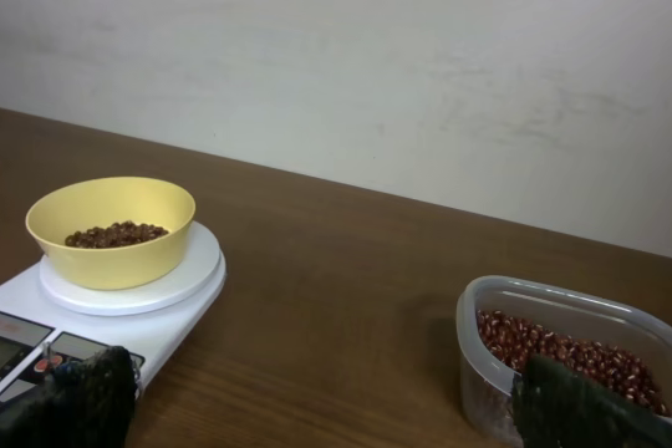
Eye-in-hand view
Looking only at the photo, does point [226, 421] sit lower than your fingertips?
Yes
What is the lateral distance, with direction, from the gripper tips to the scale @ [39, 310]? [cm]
Left 21.7 cm
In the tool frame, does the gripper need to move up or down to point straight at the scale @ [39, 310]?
Down
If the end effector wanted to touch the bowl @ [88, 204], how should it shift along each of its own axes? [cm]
Left 21.5 cm, down 6.1 cm, forward 25.7 cm
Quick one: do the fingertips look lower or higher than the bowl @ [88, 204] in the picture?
Lower
